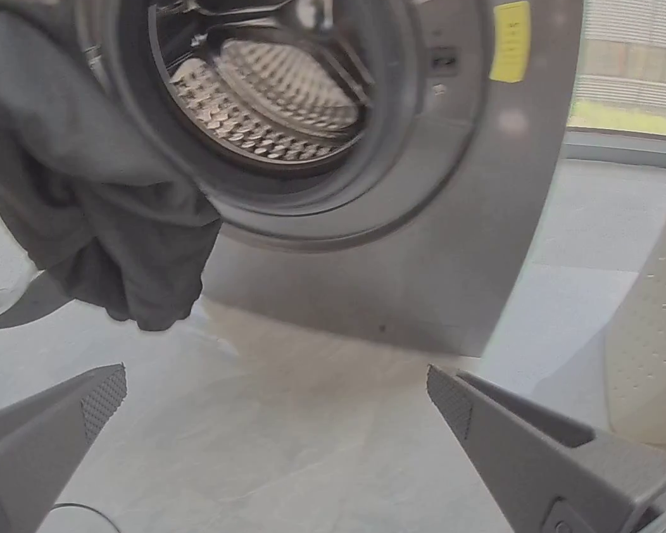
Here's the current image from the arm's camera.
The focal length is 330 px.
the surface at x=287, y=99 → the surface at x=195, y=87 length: 18.4 cm
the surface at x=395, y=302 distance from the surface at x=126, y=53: 46.0 cm
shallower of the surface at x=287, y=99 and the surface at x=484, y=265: the surface at x=484, y=265
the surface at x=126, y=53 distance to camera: 26.9 cm
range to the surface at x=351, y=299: 48.4 cm
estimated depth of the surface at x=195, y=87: 52.5 cm
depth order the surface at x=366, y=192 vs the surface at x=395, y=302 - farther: the surface at x=395, y=302
